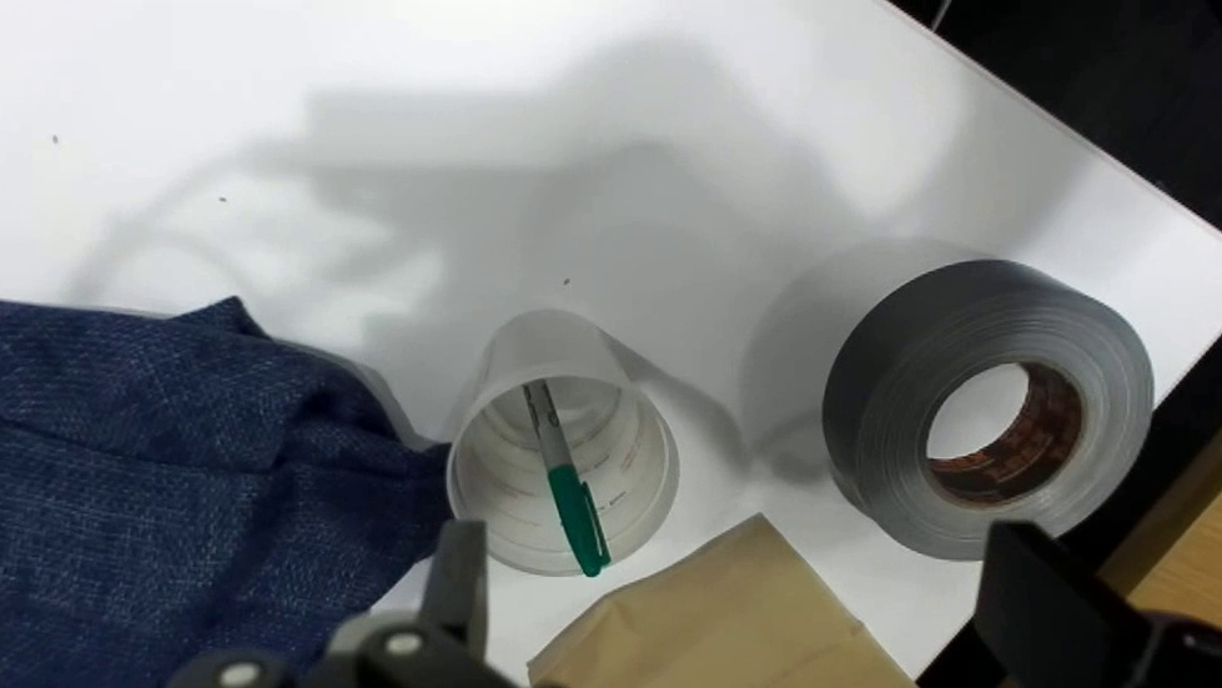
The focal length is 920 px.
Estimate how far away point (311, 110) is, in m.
0.394
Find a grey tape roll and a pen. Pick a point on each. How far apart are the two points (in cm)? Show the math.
Grey tape roll: pixel (876, 412), depth: about 43.1 cm
Pen: pixel (578, 512), depth: about 38.8 cm
Gap across the image: about 14.8 cm
Depth gap = 43.1 - 38.8 = 4.3 cm
Total distance = sqrt(gap across the image^2 + depth gap^2) = sqrt(14.8^2 + 4.3^2) = 15.4 cm
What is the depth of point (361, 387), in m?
0.428
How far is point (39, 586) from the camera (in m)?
0.401
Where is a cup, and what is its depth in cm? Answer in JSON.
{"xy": [552, 344], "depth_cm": 38.0}
